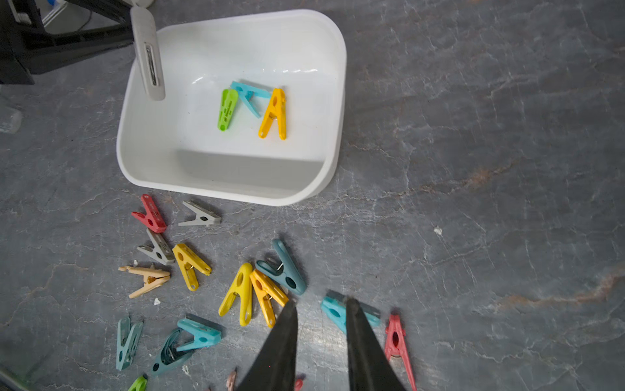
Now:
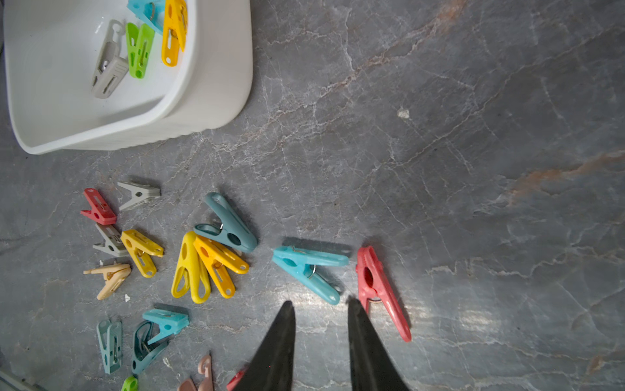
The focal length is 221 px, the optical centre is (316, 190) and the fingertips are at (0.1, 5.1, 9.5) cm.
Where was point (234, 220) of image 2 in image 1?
[292, 266]
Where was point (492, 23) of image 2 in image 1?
[502, 196]
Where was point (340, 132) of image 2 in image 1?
[391, 227]
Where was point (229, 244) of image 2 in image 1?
[283, 284]
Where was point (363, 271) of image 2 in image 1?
[392, 333]
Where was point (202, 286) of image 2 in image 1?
[247, 312]
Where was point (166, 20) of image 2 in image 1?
[269, 107]
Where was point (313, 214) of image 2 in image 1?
[357, 279]
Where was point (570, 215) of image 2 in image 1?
[529, 329]
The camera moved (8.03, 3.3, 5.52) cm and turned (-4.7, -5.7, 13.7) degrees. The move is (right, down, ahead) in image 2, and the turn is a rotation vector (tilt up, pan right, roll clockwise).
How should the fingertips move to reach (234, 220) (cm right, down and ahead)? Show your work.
In image 1: (292, 266)
Lens distortion: small
Corrected for the turn = (292, 266) rotated by (4.7, 5.7, -13.7) degrees = (330, 247)
Disparity in x = 330 − 234 = 96 px
Pixels from centre = 330 − 316 = 14 px
Depth = (focal length × move right − pixels from centre × move ahead) ÷ disparity = (221 × 8.03 − 14 × 5.52) ÷ 96 = (1774.63 − 77.28) ÷ 96 = 1697.35 ÷ 96 = 17.7 cm
Right of the camera ≈ -6.6 cm
Down from the camera ≈ 2.2 cm
Offset = (right, down, depth) − fingertips = (-6.6, 2.2, 17.7) − (0.1, 5.1, 9.5) = (-6.7, -2.9, 8.2) cm
Between the fingers? no
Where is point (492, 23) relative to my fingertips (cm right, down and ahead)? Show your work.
In image 1: (502, 196)
Lens distortion: small, but non-square pixels can throw off triangulation
Estimated depth ≈ 11.8 cm
Right of the camera ≈ 9.4 cm
Down from the camera ≈ -8.3 cm
Offset = (right, down, depth) − fingertips = (9.4, -8.3, 11.8) − (0.1, 5.1, 9.5) = (9.3, -13.4, 2.3) cm
Between the fingers? no
